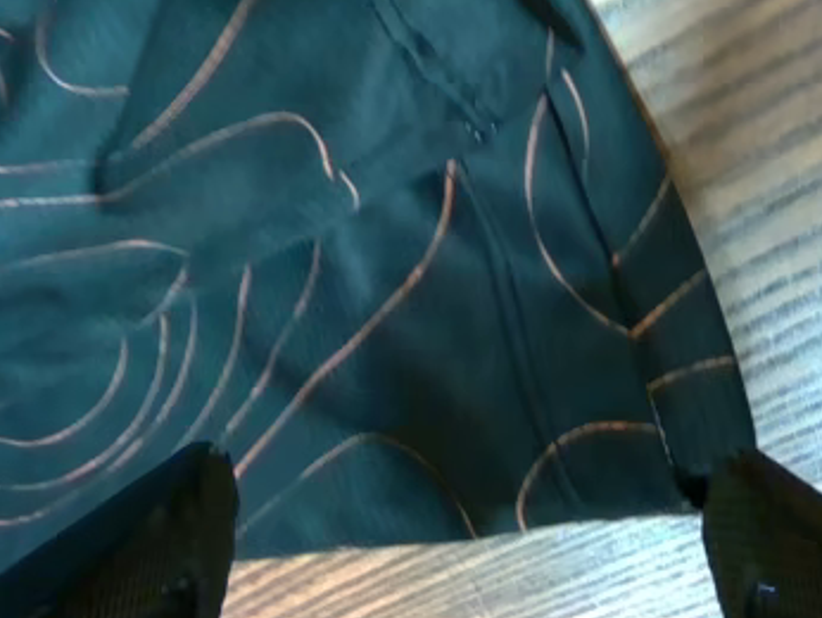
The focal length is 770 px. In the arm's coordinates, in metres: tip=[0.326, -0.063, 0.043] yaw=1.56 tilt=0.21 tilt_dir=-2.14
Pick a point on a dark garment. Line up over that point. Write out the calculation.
Dark garment: pixel (215, 184)
Where the gripper would land: (518, 308)
Gap right in the picture ≈ -0.057 m
Gap up in the picture ≈ 0.021 m
Picture right, in the arm's axes = (cos(yaw), sin(yaw)) = (cos(1.56), sin(1.56)) = (0.011, 1.000)
Picture up, in the arm's axes = (-sin(yaw), cos(yaw)) = (-1.000, 0.011)
Move = gap right × picture right + gap up × picture up = -0.057 × (0.011, 1.000) + 0.021 × (-1.000, 0.011) = (-0.022, -0.057) m
Target = tip + move = (0.326, -0.063) + (-0.022, -0.057) = (0.304, -0.120) m
Distance to move = √((-0.022)² + (-0.057)²) = 0.061 m
Lined up before moving (within 0.02 m)? 0.061 ≥ 0.02, so no
